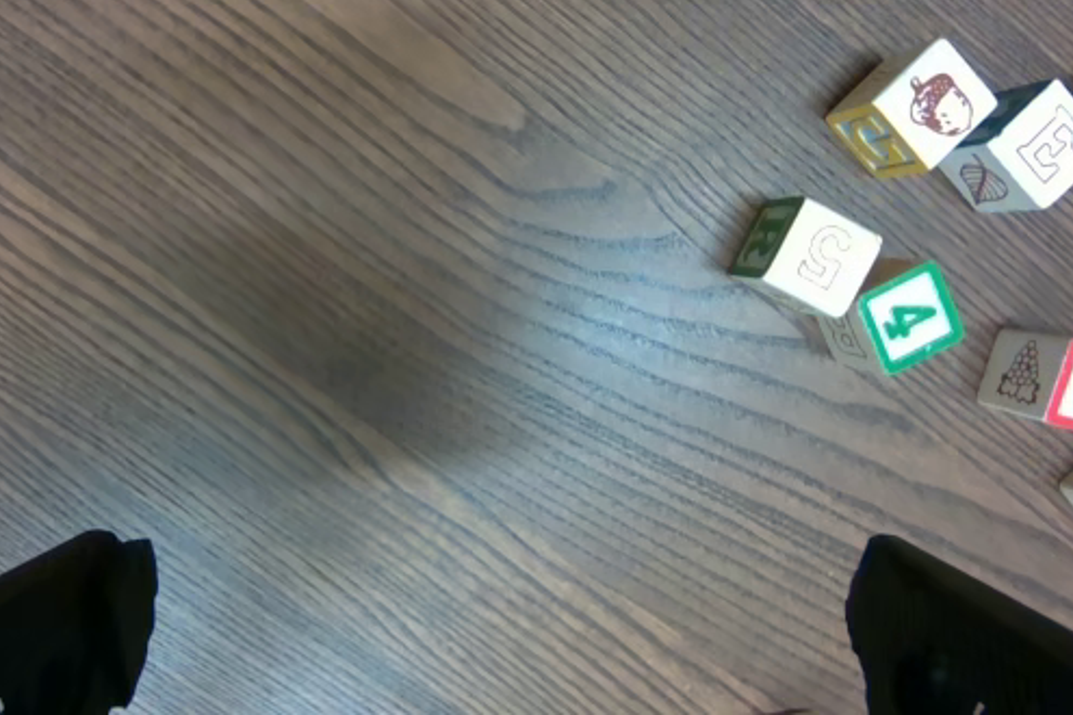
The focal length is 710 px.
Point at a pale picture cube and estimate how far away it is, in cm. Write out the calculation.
Pixel: (1039, 144)
Endpoints: (991, 118), (1063, 193)
Size in pixels = √((1063 − 991)² + (193 − 118)²) = 104 px
Actual size ≈ 3.4 cm
Distance from the camera = focal length × actual size ÷ size in pixels = 710 × 3.4 ÷ 104 = 23.2 cm
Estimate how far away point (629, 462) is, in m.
0.261
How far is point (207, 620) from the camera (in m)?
0.259
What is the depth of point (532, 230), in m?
0.250
